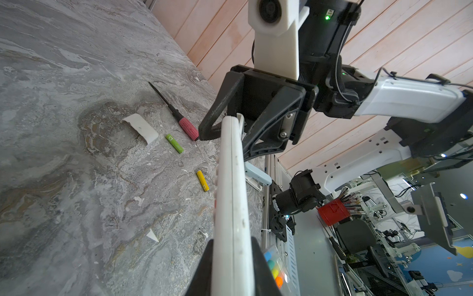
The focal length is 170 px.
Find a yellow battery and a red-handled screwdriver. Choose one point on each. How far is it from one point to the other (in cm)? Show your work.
Yellow battery: at (199, 172), depth ≈ 34.1 cm
Red-handled screwdriver: at (188, 126), depth ≈ 37.4 cm
Offset in the image plane ≈ 9.7 cm
Depth offset = 37.4 - 34.1 = 3.3 cm
Distance = sqrt(offset in the image plane^2 + depth offset^2) = sqrt(9.7^2 + 3.3^2) = 10.2 cm
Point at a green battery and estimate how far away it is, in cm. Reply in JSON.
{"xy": [170, 138], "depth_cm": 32.8}
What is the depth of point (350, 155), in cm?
41.4
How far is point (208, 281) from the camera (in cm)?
6.6
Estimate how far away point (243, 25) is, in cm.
60.5
